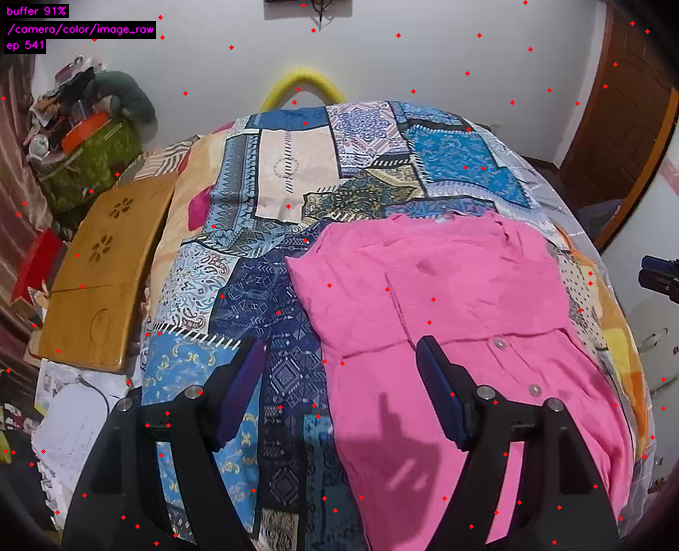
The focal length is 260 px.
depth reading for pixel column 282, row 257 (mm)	334
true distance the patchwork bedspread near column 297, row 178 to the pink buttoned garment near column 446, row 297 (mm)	385
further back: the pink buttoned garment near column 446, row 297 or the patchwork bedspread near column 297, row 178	patchwork bedspread
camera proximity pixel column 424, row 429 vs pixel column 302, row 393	pixel column 424, row 429
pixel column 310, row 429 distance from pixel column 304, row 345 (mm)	82
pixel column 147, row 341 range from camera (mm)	327
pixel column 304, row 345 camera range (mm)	243
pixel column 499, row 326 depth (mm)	226
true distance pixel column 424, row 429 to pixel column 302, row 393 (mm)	110
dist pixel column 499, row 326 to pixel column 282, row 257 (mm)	270
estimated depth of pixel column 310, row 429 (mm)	189
